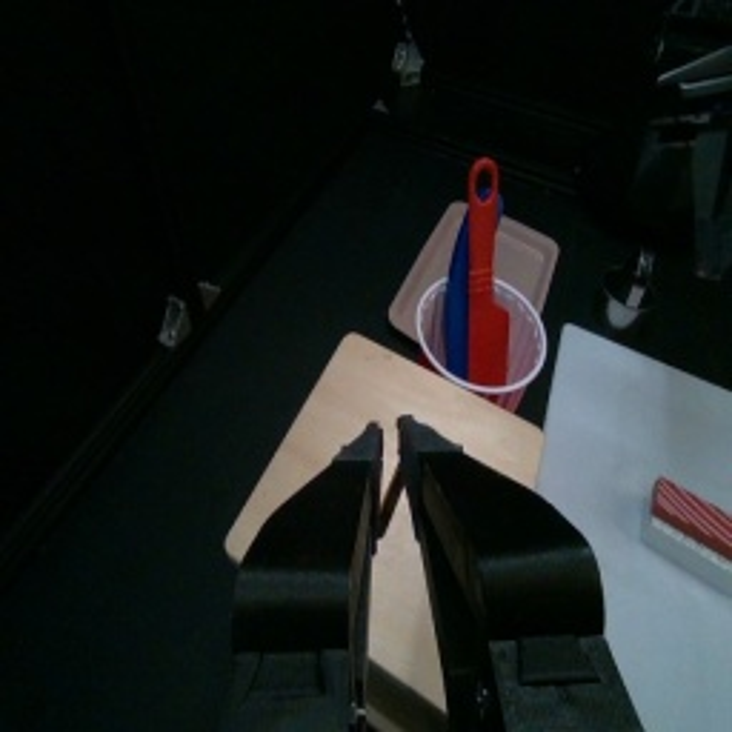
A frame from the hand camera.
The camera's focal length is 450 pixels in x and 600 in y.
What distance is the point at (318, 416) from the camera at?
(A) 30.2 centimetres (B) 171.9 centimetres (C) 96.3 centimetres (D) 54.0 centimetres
(A) 30.2 centimetres
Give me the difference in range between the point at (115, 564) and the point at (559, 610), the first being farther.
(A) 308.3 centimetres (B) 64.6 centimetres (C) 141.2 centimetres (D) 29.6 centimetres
(D) 29.6 centimetres
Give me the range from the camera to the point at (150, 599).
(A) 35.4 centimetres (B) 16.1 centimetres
(A) 35.4 centimetres
